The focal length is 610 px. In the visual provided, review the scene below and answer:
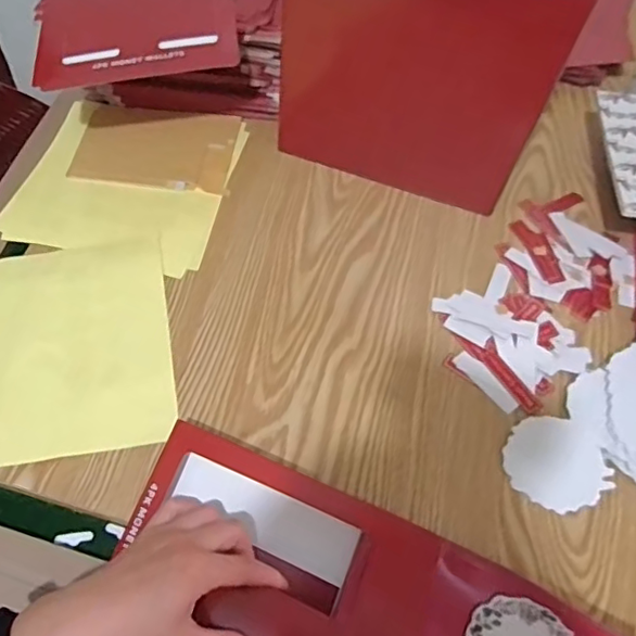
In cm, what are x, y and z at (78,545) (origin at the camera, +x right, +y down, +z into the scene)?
(-17.7, 16.8, 43.0)

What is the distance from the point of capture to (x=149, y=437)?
0.467 meters

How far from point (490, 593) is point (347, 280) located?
0.270 metres

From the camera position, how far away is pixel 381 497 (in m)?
0.466

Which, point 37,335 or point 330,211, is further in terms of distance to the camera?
point 330,211

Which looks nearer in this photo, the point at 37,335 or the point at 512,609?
the point at 512,609

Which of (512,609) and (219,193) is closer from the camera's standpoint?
(512,609)

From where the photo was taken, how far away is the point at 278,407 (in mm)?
493

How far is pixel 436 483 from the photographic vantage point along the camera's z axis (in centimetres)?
47.5

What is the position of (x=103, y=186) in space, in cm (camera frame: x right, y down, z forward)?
(-22.2, -13.6, 59.3)

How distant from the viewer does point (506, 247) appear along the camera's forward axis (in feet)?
1.954

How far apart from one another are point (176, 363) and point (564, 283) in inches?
13.50

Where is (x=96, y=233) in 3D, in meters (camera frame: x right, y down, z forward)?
(-0.217, -0.082, 0.561)

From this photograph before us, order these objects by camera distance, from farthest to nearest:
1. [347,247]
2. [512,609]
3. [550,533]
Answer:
[347,247] > [550,533] > [512,609]

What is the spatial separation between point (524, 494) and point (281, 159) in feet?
1.241

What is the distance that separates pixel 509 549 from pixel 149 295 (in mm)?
339

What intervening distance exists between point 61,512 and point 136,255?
0.773 ft

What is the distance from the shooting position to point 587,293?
1.866 feet

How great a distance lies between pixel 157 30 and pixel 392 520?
0.481 metres

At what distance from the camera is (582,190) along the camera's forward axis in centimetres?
63.8

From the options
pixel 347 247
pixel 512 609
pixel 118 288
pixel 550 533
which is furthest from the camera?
pixel 347 247

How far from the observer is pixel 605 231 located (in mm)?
609

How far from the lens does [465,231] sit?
604mm
